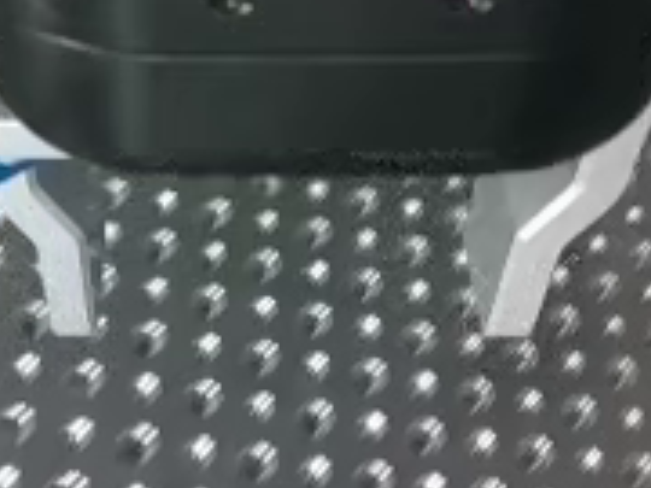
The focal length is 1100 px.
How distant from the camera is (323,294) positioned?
287 mm

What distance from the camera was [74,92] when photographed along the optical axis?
3.46 inches

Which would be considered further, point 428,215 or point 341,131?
point 428,215

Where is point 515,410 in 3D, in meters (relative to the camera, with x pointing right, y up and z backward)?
(0.048, -0.042, -0.285)

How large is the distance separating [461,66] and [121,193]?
0.208 m

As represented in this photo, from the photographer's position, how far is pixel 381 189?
1.037 ft

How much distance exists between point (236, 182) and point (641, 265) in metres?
0.121

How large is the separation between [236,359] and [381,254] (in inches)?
2.24

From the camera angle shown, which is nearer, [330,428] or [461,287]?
[330,428]

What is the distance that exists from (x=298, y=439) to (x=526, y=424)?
61mm

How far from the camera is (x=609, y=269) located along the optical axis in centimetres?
32.5

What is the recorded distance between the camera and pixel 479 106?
90mm

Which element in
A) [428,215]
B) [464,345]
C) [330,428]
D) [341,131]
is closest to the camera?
[341,131]

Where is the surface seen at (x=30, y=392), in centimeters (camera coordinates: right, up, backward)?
(-6.7, -3.4, -24.3)

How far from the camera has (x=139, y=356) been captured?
0.846 feet

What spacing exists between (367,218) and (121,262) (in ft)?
0.239

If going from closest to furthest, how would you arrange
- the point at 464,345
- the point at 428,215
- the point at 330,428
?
the point at 330,428 < the point at 464,345 < the point at 428,215

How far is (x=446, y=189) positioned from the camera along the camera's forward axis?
324 mm

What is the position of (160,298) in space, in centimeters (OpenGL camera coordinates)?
(-4.1, -1.3, -27.0)

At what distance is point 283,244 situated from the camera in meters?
0.293

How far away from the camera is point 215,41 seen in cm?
8.3

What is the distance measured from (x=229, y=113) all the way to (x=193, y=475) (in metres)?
0.169

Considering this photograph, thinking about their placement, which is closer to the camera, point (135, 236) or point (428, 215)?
point (135, 236)
